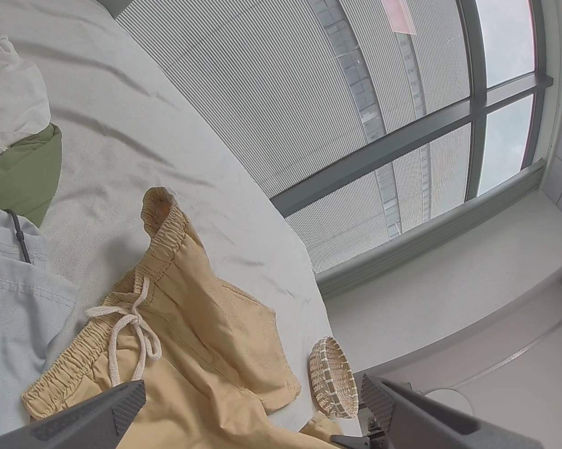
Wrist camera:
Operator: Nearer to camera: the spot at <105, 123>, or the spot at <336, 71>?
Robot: It's the spot at <105, 123>.
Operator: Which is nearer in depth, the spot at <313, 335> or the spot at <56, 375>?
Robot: The spot at <56, 375> is closer to the camera.
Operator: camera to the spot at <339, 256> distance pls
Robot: The depth is 205.4 cm.
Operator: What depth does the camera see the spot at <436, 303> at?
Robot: It's roughly 174.2 cm from the lens.
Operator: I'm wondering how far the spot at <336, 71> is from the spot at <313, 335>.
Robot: Straight line: 128.0 cm.
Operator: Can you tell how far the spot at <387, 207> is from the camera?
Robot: Estimated at 179.0 cm.
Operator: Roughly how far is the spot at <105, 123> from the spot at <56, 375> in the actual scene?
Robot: ~40.3 cm
